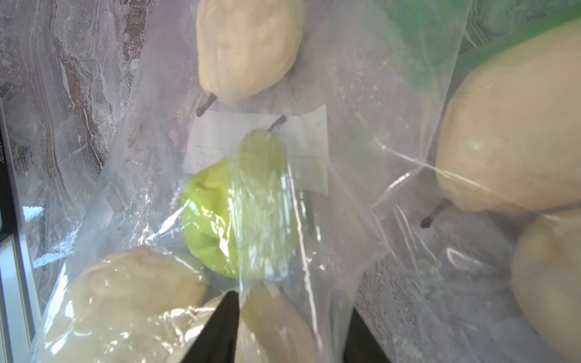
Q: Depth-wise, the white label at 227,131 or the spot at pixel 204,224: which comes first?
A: the spot at pixel 204,224
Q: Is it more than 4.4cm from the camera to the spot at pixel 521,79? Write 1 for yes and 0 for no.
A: 1
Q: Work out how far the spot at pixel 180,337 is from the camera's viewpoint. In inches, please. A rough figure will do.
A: 5in
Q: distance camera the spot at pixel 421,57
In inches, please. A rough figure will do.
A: 7in
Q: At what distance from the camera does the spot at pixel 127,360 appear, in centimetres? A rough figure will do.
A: 12cm
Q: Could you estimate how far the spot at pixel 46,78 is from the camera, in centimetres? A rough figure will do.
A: 26cm
